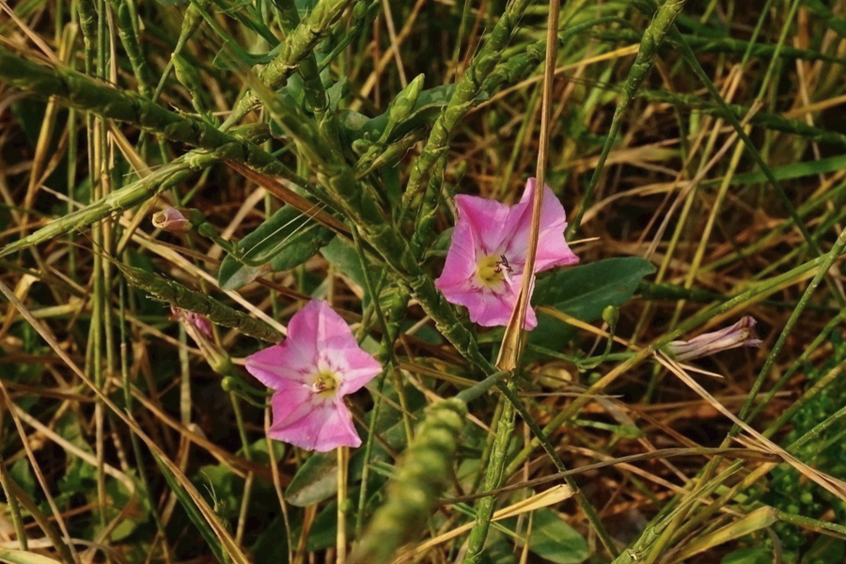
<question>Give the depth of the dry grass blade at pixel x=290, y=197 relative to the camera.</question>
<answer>24.3 cm</answer>
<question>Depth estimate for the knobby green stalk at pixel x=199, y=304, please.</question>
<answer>21.1 cm</answer>
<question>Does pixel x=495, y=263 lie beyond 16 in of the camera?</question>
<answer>no</answer>
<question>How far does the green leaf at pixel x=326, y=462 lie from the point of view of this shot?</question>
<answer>27.7 cm</answer>
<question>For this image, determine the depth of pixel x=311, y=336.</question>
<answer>25.8 cm</answer>
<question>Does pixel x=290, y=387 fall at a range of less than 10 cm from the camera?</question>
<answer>no</answer>
